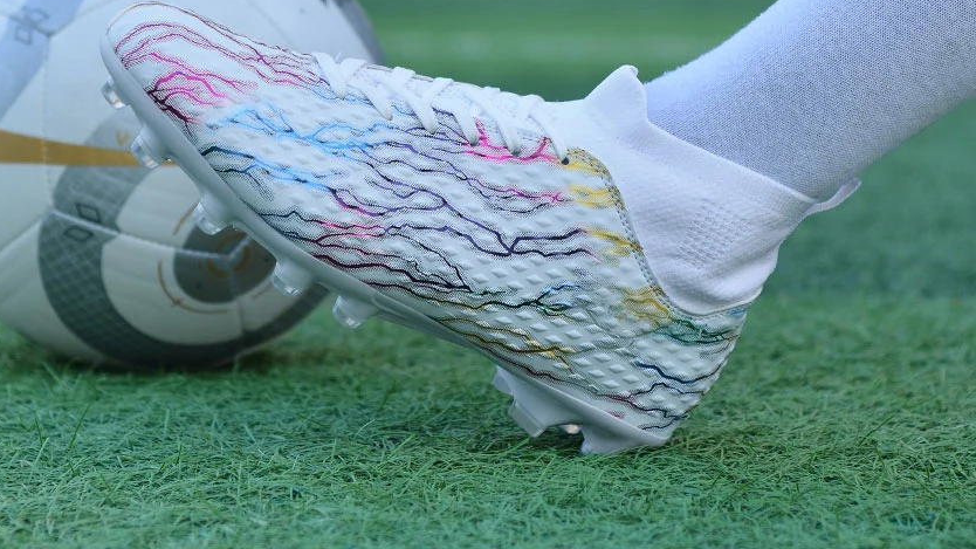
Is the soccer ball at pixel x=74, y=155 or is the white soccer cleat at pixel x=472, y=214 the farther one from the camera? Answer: The soccer ball.
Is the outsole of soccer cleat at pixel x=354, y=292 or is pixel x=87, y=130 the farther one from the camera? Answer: Pixel x=87, y=130.
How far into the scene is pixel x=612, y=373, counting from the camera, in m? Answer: About 1.020 metres.
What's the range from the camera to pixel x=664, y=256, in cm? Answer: About 100.7 centimetres.
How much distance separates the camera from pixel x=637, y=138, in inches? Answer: About 39.8 inches.
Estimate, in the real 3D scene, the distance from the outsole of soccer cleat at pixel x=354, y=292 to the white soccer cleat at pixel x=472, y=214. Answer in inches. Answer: About 2.2 inches.
